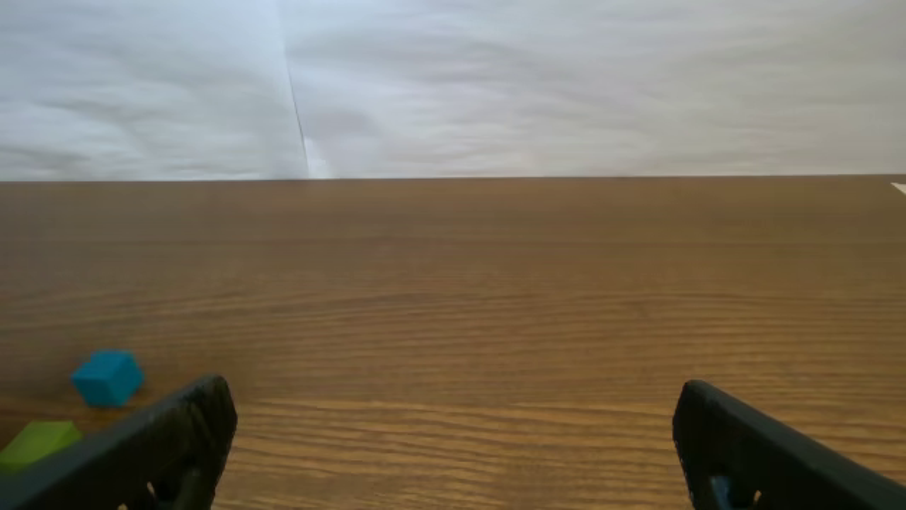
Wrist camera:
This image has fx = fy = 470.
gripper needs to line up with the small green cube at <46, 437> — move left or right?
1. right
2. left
2
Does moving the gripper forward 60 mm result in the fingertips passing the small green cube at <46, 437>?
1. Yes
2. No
2
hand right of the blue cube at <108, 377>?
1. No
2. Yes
2
